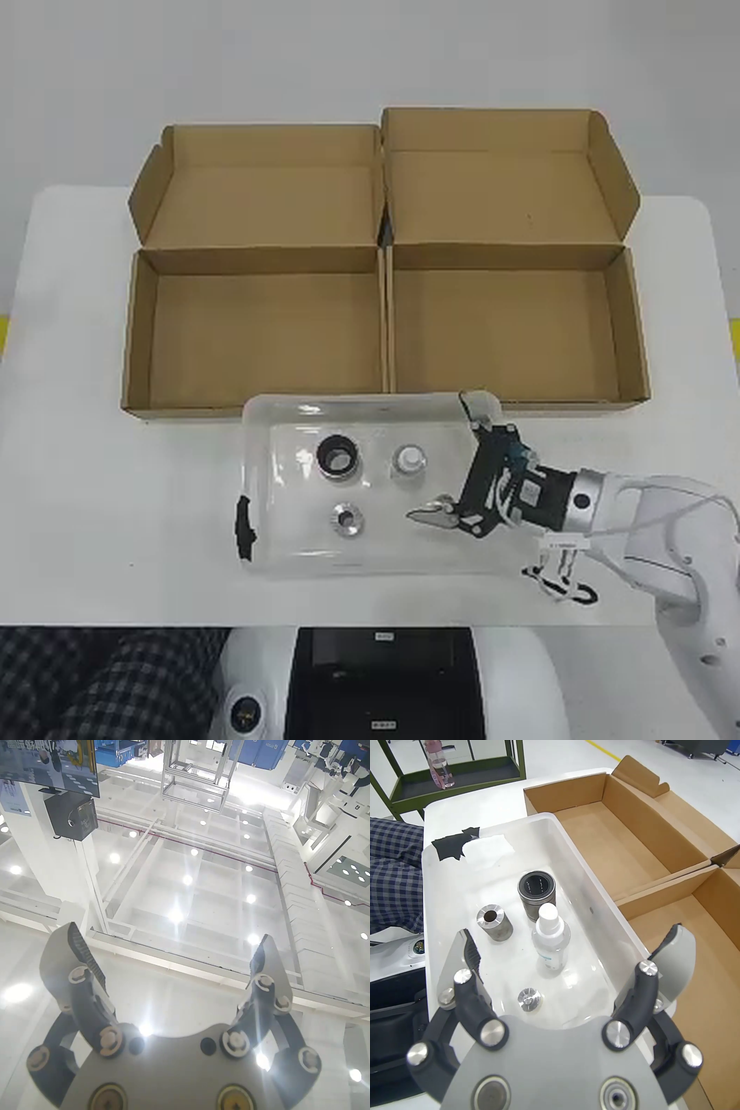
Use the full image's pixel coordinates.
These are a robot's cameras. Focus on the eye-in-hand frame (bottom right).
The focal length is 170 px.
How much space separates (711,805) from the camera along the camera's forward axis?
1343 mm

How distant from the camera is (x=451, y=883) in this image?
27.5cm

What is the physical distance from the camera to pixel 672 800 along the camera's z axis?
1.402ft

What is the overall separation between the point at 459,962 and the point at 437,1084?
0.052m

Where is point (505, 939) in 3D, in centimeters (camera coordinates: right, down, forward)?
(-7.7, 2.2, 26.3)

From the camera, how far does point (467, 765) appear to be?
34.21 inches

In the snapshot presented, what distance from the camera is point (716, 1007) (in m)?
0.207

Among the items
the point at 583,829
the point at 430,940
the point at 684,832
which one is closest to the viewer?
the point at 430,940

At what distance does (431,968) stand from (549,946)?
0.379 ft

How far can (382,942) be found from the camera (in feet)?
1.937

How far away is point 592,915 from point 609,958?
2.43 inches

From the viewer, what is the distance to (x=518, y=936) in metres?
0.267

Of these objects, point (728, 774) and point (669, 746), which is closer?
point (728, 774)

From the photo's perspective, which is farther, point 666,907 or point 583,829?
point 583,829

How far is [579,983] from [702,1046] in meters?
0.175

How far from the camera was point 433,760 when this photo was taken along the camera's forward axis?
72.9 cm

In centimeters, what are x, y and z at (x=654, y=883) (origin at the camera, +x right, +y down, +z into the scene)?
(13.9, -5.9, 22.2)
